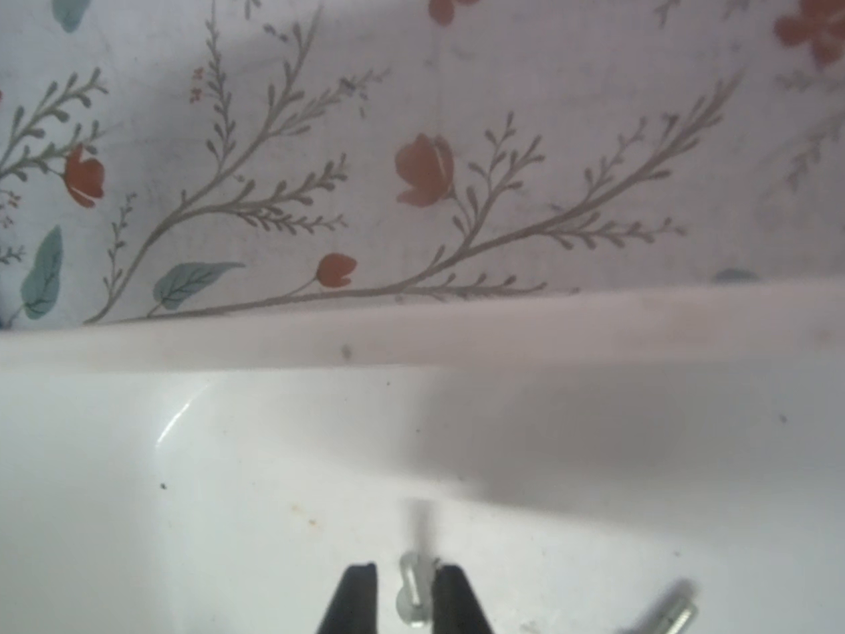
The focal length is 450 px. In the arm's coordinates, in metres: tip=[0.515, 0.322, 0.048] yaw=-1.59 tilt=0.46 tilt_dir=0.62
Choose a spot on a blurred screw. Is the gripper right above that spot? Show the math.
Blurred screw: pixel (412, 597)
Going straight down, the gripper lands at: (430, 536)
Gap right in the image ≈ -0.005 m
Gap up in the image ≈ -0.018 m
Image right, in the arm's axes = (cos(yaw), sin(yaw)) = (cos(-1.59), sin(-1.59)) = (-0.019, -1.000)
Image up, in the arm's axes = (-sin(yaw), cos(yaw)) = (1.000, -0.019)
Move = gap right × image right + gap up × image up = -0.005 × (-0.019, -1.000) + (-0.018) × (1.000, -0.019) = (-0.018, 0.005) m
Goal = tip + move = (0.515, 0.322) + (-0.018, 0.005) = (0.497, 0.327) m
Distance to move = √((-0.018)² + 0.005²) = 0.019 m
Lined up (within 0.02 m)? 0.019 < 0.02, so yes
